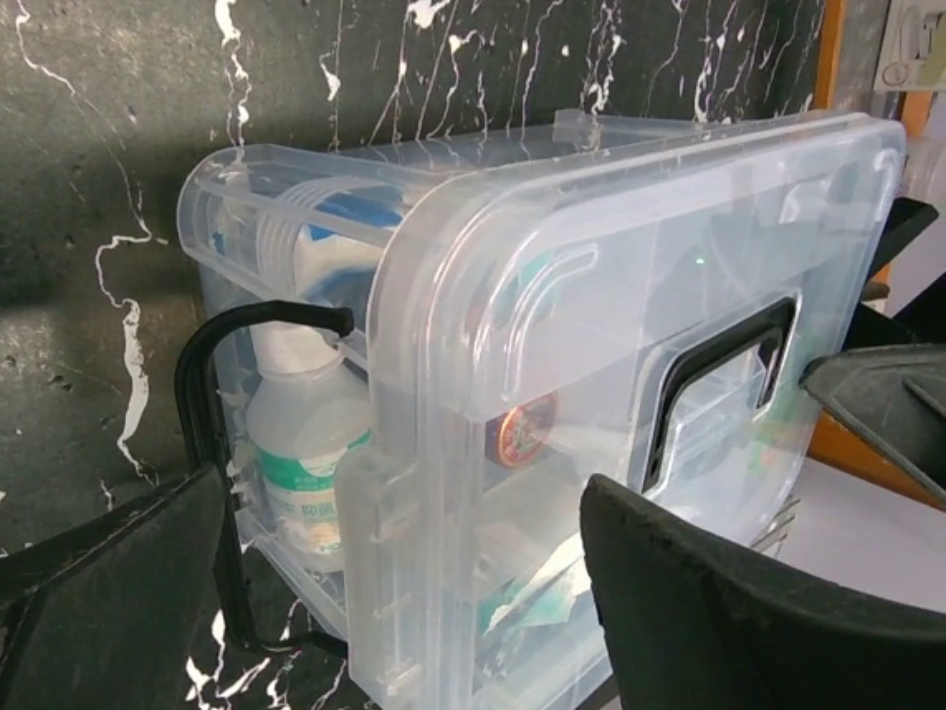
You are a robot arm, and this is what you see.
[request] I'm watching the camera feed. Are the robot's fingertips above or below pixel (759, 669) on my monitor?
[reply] Above.
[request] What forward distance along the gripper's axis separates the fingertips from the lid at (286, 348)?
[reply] 5.6 centimeters.
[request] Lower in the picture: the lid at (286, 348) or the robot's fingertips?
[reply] The robot's fingertips.
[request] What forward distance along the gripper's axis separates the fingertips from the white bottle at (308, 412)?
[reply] 4.9 centimeters.
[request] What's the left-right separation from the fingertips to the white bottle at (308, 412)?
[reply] Left 2.9 centimeters.
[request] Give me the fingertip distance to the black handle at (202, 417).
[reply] 5.2 centimeters.
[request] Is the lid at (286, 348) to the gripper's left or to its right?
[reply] Left.
